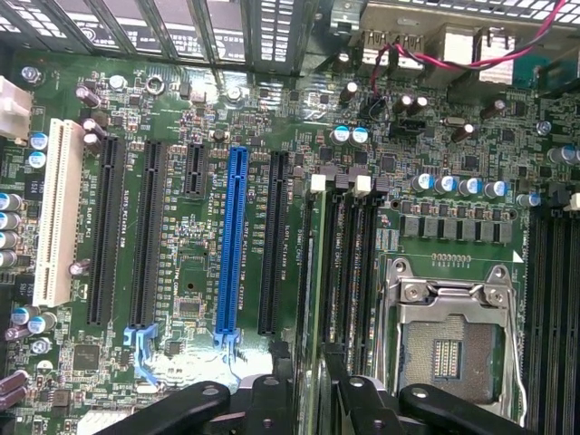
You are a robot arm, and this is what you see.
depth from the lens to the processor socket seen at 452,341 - 18.7cm
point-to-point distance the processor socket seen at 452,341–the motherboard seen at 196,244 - 14.3cm
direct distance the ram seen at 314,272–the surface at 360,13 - 12.3cm
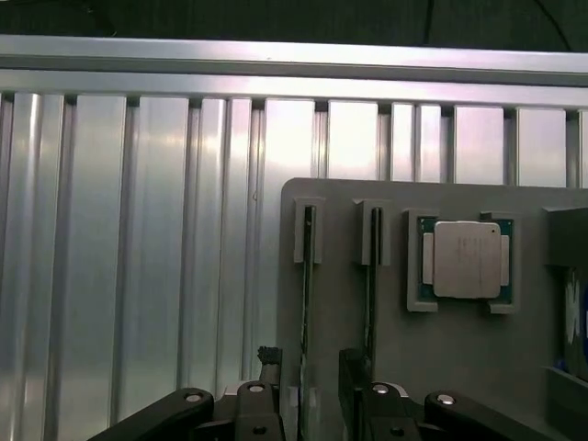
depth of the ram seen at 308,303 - 20.5cm
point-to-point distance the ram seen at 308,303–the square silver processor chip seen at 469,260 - 9.3cm
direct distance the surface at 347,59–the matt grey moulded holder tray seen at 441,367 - 19.7cm
